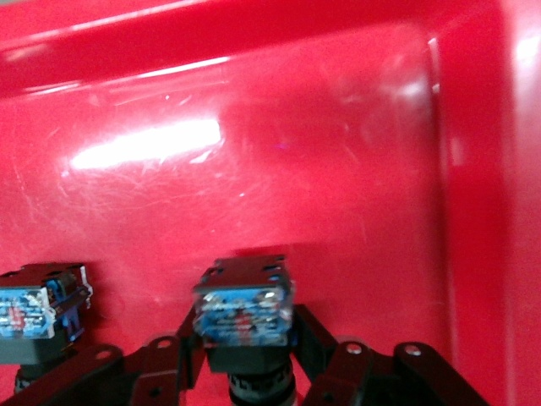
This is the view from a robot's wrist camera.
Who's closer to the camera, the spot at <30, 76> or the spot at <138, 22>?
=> The spot at <138, 22>
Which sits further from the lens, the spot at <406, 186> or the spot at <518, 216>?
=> The spot at <406, 186>
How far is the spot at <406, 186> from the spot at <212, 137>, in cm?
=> 9.1 cm
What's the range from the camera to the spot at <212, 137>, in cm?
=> 14.9 cm
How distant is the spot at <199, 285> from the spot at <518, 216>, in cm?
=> 12.4 cm
